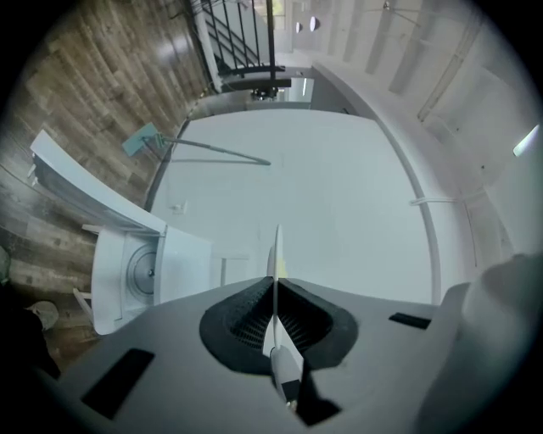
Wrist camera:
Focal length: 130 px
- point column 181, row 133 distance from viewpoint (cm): 102.5
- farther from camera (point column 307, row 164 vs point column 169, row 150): point column 169, row 150
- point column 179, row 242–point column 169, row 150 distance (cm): 111.8
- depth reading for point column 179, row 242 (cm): 34.9
